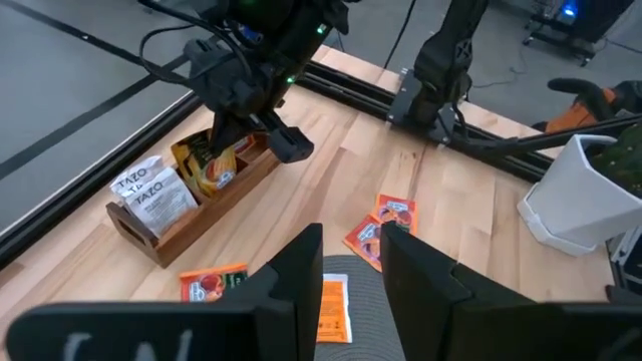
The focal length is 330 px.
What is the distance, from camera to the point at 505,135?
0.676 metres

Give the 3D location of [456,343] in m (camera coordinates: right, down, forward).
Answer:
(0.024, 0.028, 0.057)

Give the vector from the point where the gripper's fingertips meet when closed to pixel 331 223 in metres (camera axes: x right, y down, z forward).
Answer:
(0.001, 0.037, 0.353)

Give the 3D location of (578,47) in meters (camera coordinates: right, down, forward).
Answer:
(2.508, -1.338, 3.162)

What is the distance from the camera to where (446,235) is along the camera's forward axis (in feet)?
1.597

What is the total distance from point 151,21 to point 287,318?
284.3cm

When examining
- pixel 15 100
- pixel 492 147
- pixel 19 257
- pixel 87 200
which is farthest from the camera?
pixel 15 100

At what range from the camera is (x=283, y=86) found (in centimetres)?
34.1

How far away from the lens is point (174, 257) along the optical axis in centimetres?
38.3

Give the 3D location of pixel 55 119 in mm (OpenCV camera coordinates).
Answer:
(-1316, -313, 1578)

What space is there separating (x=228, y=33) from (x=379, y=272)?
328 mm

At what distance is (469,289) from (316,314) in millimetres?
41

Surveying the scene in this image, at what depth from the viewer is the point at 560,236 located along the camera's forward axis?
0.489 metres

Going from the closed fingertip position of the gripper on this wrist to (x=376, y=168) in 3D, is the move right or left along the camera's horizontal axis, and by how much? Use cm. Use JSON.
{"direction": "right", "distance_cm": 7.9}

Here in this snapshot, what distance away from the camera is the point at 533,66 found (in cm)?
293.5

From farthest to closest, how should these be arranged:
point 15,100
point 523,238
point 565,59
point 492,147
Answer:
point 565,59 → point 15,100 → point 492,147 → point 523,238

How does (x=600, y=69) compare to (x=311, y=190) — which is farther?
(x=600, y=69)

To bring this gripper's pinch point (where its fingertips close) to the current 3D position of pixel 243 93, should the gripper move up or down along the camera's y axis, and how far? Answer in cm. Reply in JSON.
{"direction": "up", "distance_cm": 10.2}

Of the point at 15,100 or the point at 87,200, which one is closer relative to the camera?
the point at 87,200

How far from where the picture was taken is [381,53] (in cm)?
257.4

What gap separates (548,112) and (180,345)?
302.8 centimetres

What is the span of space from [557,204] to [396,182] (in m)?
0.237

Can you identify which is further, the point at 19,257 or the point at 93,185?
the point at 93,185

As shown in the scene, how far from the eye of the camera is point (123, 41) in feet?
6.896

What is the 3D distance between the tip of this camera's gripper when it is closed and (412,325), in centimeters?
3.7

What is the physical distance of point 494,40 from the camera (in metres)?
3.142

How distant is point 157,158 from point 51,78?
1.957m
